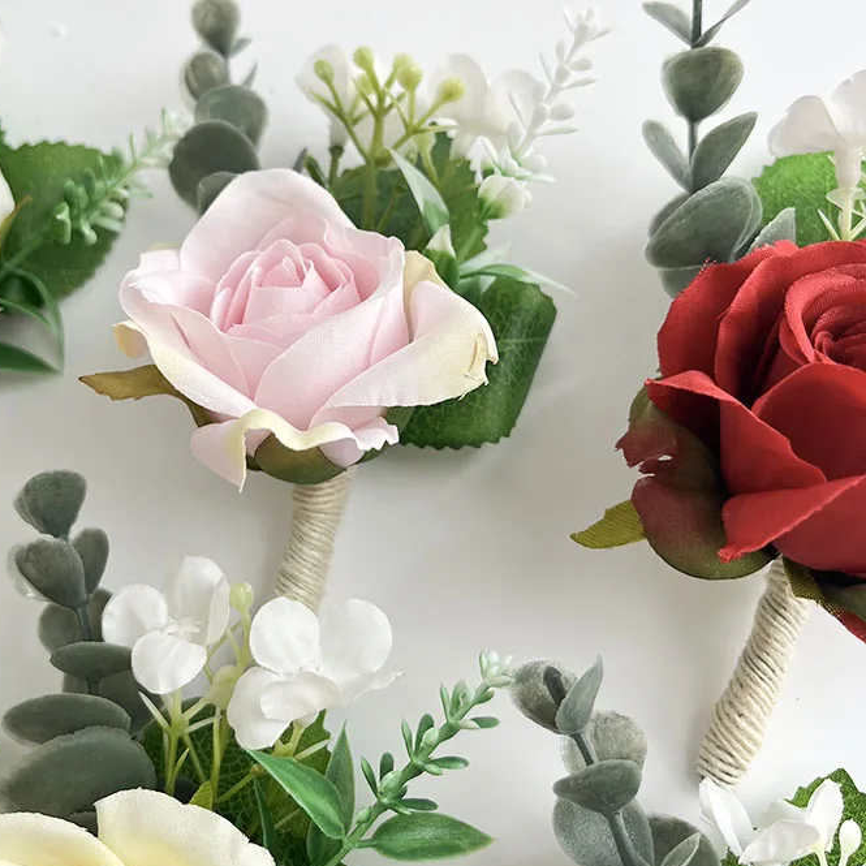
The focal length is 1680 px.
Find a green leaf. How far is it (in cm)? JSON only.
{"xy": [505, 378], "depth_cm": 31.5}
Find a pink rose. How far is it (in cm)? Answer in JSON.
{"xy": [298, 327], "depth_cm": 28.2}
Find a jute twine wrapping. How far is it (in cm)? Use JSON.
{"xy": [753, 683], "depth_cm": 29.1}
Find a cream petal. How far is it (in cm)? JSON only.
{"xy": [26, 851], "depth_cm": 25.4}
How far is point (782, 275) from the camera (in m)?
0.267
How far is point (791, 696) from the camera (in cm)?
30.0
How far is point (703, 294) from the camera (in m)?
0.269
